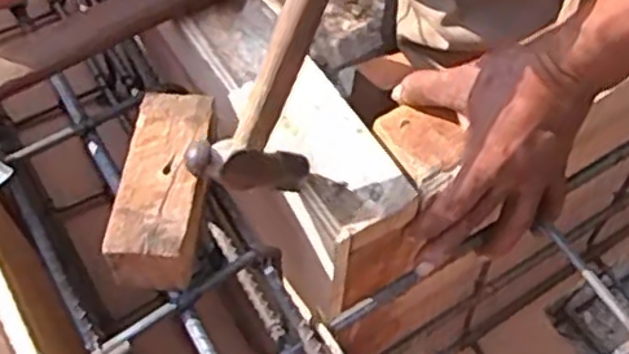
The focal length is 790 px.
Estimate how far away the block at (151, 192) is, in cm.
52.6
